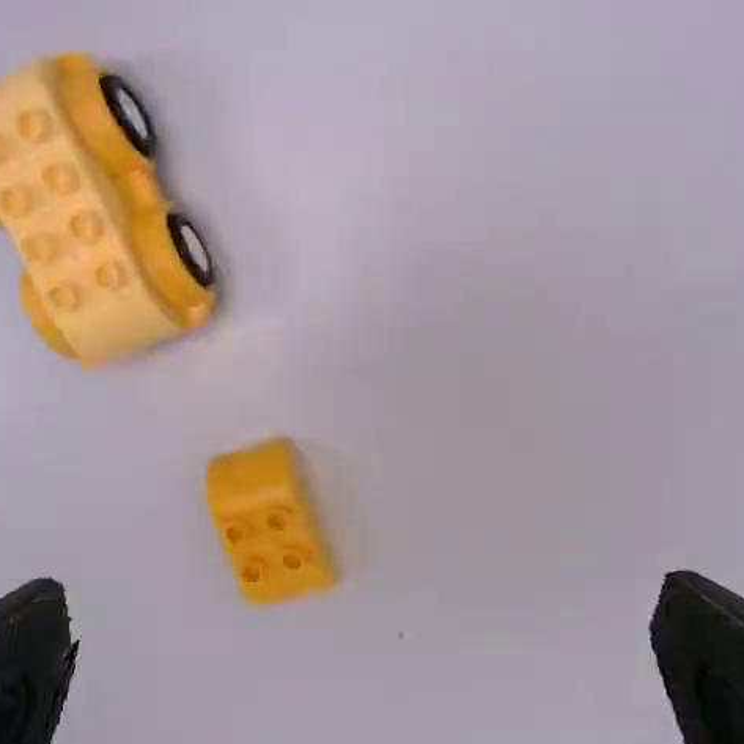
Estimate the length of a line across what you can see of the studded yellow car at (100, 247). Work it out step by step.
Actual size ≈ 8.9 cm
Edge pixels: (15, 73), (148, 344)
Size in the image = √((148 - 15)² + (344 - 73)²) = 302 px
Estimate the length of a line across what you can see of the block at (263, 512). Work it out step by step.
Actual size ≈ 5.8 cm
Edge pixels: (242, 450), (292, 598)
Size in the image = √((292 - 242)² + (598 - 450)²) = 156 px
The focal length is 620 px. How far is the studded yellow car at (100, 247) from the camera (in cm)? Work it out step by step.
Depth = focal length × actual size / size in the image = 620 × 8.9 / 302 = 18.3 cm
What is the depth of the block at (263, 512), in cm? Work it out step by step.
Depth = focal length × actual size / size in the image = 620 × 5.8 / 156 = 23.1 cm
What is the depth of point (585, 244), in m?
0.22
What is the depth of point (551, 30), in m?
0.20
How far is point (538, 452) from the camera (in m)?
0.23
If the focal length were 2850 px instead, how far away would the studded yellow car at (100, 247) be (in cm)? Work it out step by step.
Depth = focal length × actual size / size in the image = 2850 × 8.9 / 302 = 84.0 cm
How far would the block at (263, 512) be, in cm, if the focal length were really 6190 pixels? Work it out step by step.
Depth = focal length × actual size / size in the image = 6190 × 5.8 / 156 = 230.1 cm
